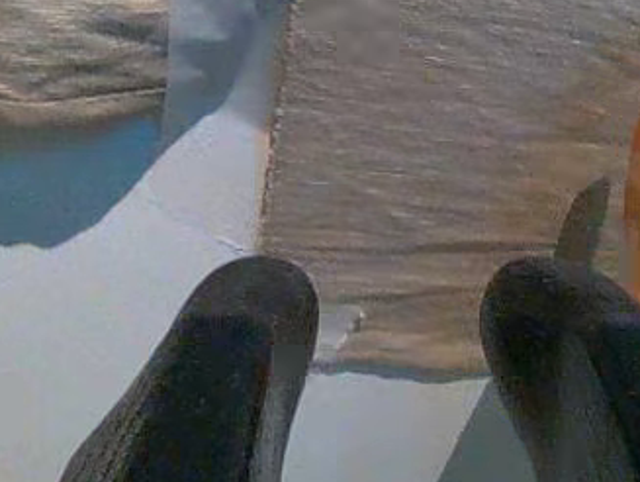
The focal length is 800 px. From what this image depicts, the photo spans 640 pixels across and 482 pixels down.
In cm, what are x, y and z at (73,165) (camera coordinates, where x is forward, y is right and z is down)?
(28.2, -8.6, -2.7)

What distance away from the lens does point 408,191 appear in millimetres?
294

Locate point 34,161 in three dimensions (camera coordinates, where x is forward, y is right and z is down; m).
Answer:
(0.279, -0.099, -0.028)

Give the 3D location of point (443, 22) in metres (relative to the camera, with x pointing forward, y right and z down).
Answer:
(0.253, 0.040, -0.070)

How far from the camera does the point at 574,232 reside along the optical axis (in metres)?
0.32

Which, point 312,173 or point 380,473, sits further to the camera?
point 380,473

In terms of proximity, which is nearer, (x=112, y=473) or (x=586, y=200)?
(x=112, y=473)

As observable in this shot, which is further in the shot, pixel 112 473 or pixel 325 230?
pixel 325 230

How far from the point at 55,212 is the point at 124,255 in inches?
1.23

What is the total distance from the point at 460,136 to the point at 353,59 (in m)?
0.05

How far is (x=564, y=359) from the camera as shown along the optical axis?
79 mm

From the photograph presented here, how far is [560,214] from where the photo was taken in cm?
30.9

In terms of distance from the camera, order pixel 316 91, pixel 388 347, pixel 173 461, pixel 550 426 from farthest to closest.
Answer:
pixel 388 347, pixel 316 91, pixel 550 426, pixel 173 461

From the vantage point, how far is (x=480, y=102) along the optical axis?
0.897 ft

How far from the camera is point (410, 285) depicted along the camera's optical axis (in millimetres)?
327

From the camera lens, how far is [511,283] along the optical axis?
0.312 ft

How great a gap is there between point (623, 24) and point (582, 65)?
0.02 metres

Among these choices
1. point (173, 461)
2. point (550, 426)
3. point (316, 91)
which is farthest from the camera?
point (316, 91)

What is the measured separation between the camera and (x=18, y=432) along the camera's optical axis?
37.2cm

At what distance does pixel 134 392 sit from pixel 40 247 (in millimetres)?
249

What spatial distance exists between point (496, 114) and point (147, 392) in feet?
0.75

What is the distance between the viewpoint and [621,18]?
0.26 metres

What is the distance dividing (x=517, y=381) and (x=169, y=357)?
0.04 meters
